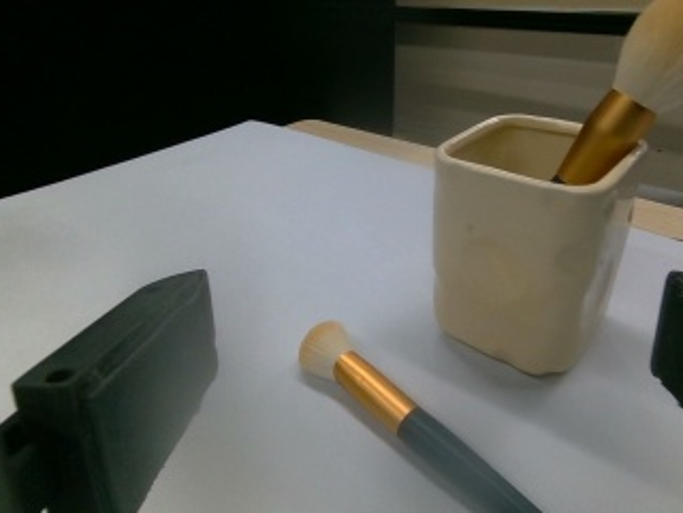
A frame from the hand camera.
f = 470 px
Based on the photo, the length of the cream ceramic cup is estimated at 13 centimetres.
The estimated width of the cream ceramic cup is 9 centimetres.
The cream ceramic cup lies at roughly 19 centimetres from the camera.
